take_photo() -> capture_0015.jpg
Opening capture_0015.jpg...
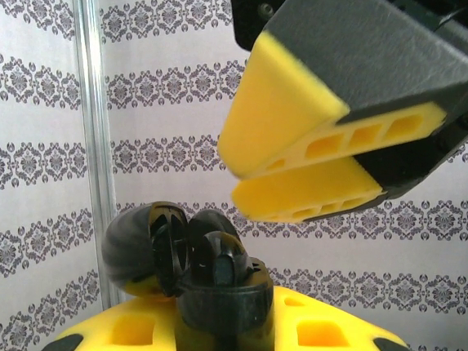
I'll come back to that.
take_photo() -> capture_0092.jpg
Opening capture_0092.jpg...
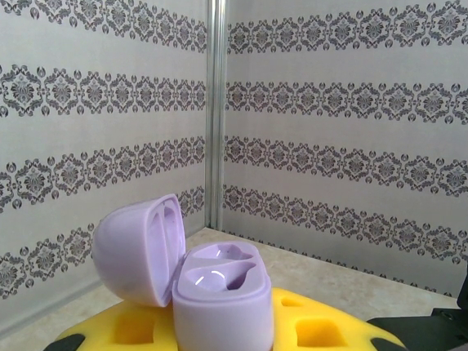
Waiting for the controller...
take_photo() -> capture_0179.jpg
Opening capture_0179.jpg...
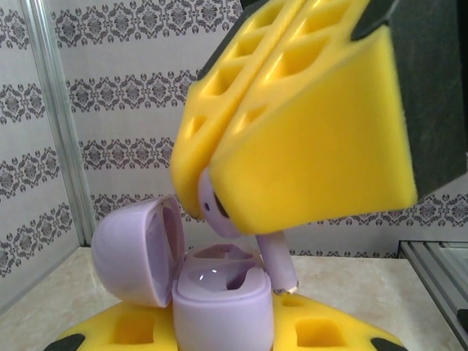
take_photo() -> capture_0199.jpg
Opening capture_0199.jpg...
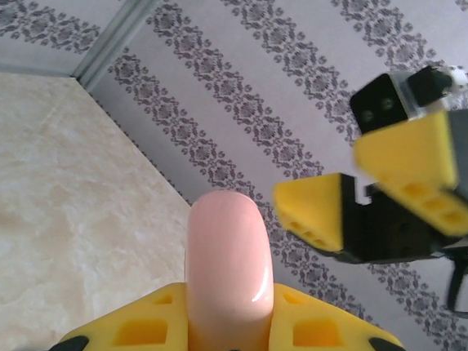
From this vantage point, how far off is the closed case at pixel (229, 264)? Roughly 0.069 metres.
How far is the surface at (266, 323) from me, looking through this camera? Roughly 0.068 metres.
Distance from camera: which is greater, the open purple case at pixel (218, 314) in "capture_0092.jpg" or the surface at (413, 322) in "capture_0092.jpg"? The surface at (413, 322) in "capture_0092.jpg".
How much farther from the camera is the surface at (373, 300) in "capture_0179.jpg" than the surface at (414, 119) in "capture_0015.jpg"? 0.419 metres.
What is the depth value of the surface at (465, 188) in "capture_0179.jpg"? Roughly 0.623 metres.
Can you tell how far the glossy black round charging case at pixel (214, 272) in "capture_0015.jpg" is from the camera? Roughly 0.071 metres.
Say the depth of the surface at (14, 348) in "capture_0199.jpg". Roughly 0.249 metres.
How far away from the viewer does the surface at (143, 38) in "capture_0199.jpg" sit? Roughly 0.663 metres.
